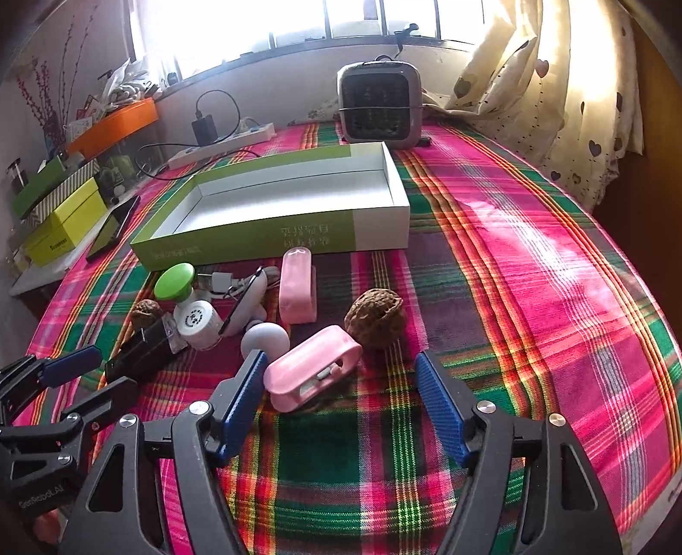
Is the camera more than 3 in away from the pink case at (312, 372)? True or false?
True.
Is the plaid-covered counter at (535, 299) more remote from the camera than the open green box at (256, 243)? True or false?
False.
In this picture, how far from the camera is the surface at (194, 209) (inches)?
11.2
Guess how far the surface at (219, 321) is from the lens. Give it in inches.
5.8
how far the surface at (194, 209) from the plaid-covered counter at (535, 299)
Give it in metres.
0.355
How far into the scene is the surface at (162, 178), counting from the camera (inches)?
18.1
